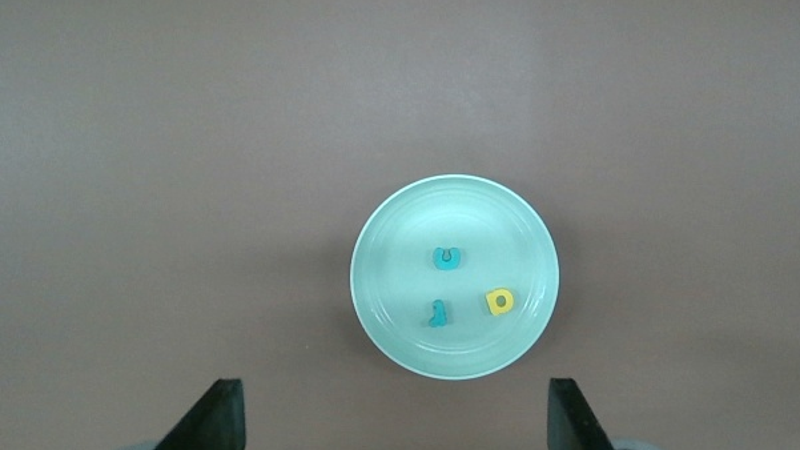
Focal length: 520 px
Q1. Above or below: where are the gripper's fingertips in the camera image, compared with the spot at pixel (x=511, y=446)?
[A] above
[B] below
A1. A

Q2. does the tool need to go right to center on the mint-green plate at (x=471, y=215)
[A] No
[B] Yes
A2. B

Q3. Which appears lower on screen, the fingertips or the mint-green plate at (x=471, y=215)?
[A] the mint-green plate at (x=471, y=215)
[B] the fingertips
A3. B

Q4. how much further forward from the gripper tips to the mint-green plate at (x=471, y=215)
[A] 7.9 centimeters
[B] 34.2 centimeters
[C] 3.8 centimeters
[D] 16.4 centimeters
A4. B

